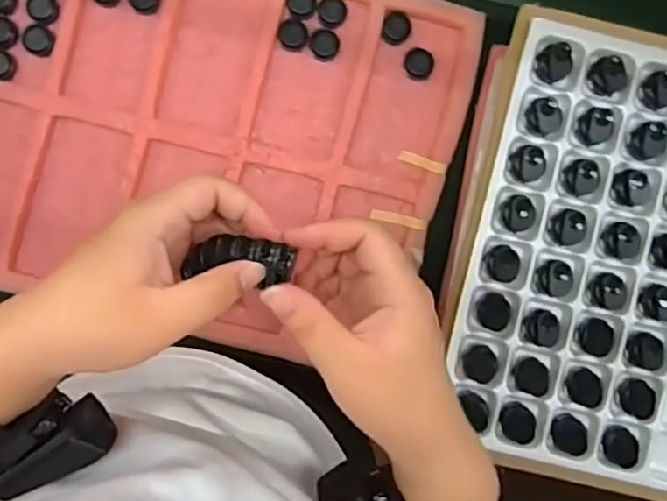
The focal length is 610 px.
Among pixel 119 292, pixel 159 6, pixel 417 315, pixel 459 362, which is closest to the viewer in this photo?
pixel 119 292

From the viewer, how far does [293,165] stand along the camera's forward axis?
1.959 feet

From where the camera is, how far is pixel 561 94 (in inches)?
20.24

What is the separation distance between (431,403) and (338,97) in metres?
0.38

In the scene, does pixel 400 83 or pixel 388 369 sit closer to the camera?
pixel 388 369

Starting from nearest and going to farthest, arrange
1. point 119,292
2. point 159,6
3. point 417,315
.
point 119,292 < point 417,315 < point 159,6

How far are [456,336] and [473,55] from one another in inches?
10.85

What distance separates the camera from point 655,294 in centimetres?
51.8

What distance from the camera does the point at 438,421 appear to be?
0.30m

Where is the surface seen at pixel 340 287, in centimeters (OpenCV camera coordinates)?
(0.4, 2.1, 35.3)

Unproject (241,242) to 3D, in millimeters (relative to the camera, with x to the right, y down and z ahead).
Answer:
(-46, -4, 301)

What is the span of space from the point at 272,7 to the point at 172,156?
0.17 meters

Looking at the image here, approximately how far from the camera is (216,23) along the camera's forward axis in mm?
586

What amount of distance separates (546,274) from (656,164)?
0.427 feet

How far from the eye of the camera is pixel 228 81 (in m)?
0.59

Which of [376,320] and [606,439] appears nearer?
[376,320]

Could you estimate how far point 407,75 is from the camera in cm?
60.5

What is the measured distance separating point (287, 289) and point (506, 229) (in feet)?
0.97

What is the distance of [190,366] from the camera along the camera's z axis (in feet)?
1.43

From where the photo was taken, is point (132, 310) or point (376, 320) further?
point (376, 320)

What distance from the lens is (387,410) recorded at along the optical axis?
11.80 inches

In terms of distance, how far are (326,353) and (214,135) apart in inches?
14.29

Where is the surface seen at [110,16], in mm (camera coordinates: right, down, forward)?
(-218, -229, 577)
